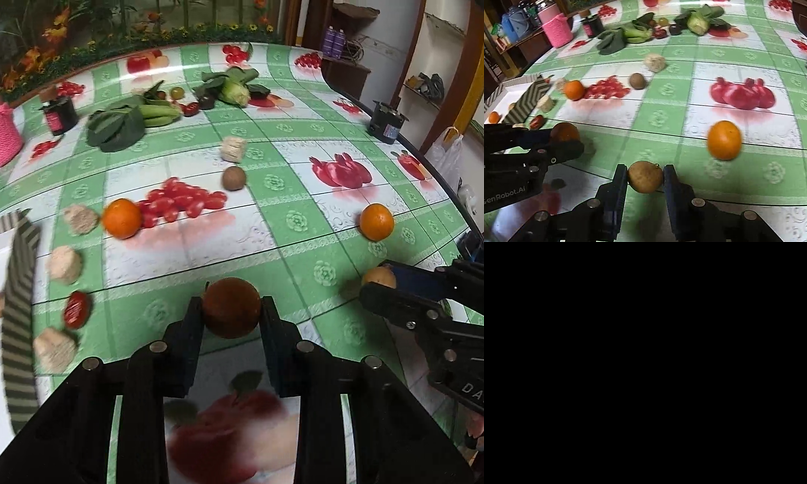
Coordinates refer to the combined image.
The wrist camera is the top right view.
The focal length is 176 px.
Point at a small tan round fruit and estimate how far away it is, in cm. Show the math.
Pixel: (645, 176)
Endpoints: (645, 160), (645, 193)
Span in the image = 193 - 160 = 33 px
Physical span: about 2.2 cm
Depth = focal length * physical span / span in the image = 176 * 2.2 / 33 = 11.7 cm
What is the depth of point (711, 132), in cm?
14.2
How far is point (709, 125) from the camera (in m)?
0.17
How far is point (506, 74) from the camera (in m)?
1.80
